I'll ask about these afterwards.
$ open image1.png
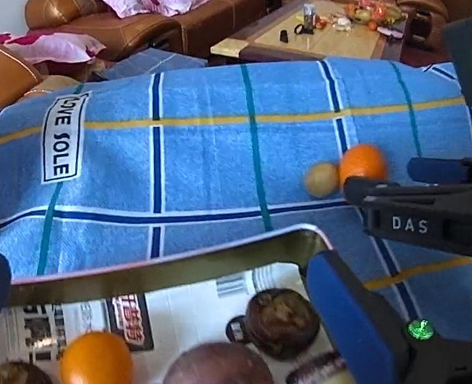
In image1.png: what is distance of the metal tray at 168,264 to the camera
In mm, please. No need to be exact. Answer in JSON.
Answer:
{"answer_mm": 180}
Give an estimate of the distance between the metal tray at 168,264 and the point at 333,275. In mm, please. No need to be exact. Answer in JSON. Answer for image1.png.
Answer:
{"answer_mm": 103}
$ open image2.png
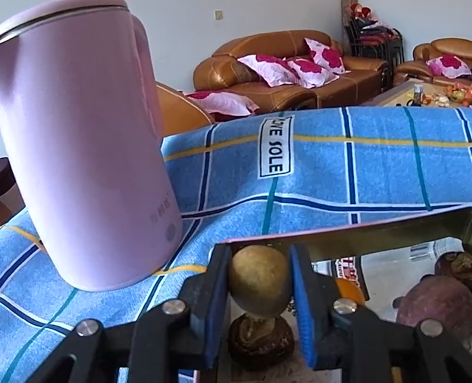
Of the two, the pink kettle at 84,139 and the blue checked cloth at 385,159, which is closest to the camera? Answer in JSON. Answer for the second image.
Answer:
{"answer": "pink kettle"}
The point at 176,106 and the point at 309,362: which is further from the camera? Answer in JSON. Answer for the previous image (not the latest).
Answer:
{"answer": "point at 176,106"}
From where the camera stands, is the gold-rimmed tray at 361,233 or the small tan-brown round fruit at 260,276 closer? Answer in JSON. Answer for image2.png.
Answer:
{"answer": "small tan-brown round fruit"}
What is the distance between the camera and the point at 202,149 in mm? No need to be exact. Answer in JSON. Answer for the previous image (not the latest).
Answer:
{"answer_mm": 282}
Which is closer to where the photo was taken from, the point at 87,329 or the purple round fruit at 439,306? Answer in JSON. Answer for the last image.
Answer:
{"answer": "point at 87,329"}
